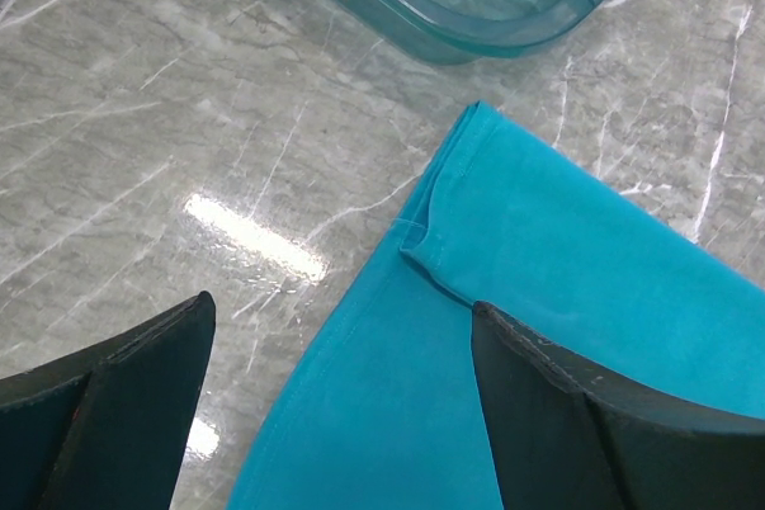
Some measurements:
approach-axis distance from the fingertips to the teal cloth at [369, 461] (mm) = 11
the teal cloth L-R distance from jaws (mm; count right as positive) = 11
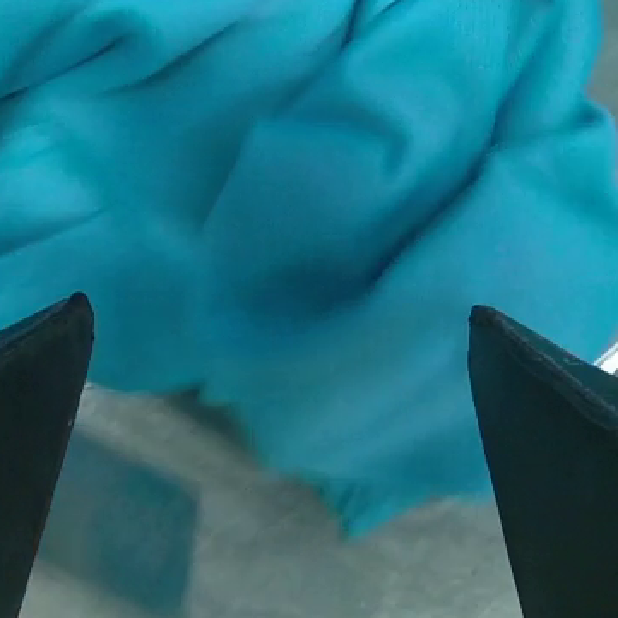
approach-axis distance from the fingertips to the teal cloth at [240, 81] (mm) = 61
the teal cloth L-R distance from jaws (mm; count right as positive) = -11
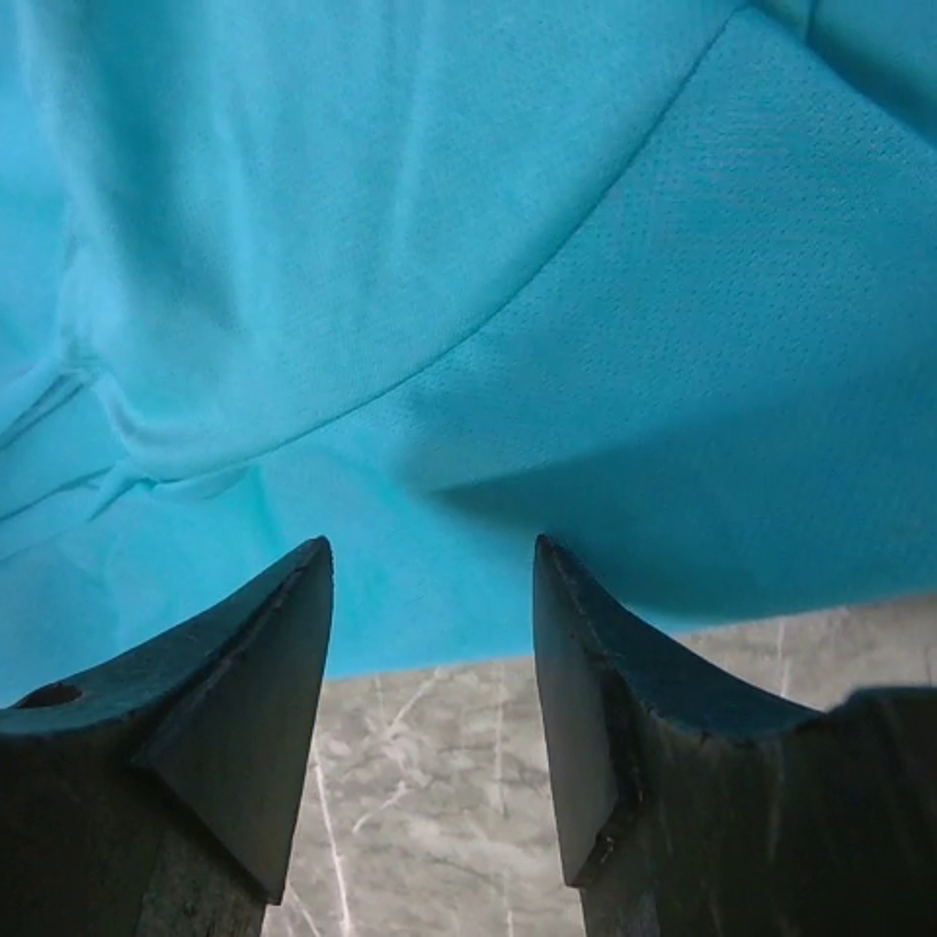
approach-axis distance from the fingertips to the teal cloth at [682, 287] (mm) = 26
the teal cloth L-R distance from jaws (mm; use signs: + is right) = 44
